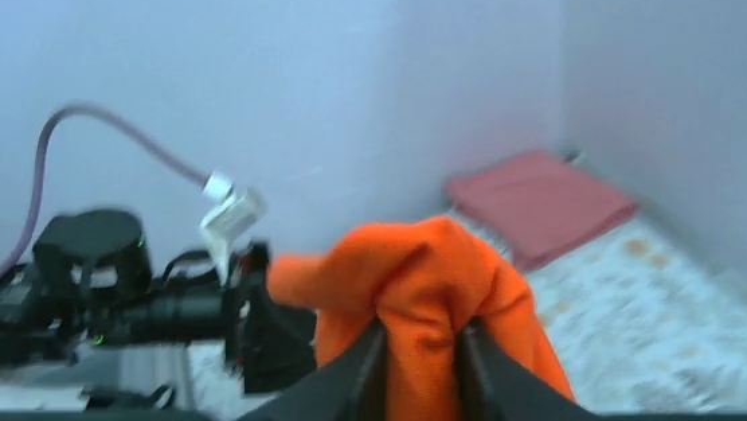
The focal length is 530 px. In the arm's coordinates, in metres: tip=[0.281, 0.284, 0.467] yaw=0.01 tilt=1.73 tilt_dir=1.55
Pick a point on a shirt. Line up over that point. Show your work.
Shirt: pixel (419, 269)
Where the gripper would land: below the picture
Offset right in the picture ≈ 0.005 m
Offset up in the picture ≈ -0.015 m (measured parallel to the ground, though from here the point appears above the landing spot)
Picture right, in the arm's axes = (cos(yaw), sin(yaw)) = (cos(0.01), sin(0.01)) = (1.000, 0.010)
Picture up, in the arm's axes = (-sin(yaw), cos(yaw)) = (-0.010, 1.000)
Move = offset right × picture right + offset up × picture up = 0.005 × (1.000, 0.010) + (-0.015) × (-0.010, 1.000) = (0.005, -0.015) m
New position = tip + move = (0.281, 0.284) + (0.005, -0.015) = (0.286, 0.269) m
Length of the move = √(0.005² + (-0.015)²) = 0.016 m
Lined up already (within 0.02 m)? 0.016 < 0.02, so yes
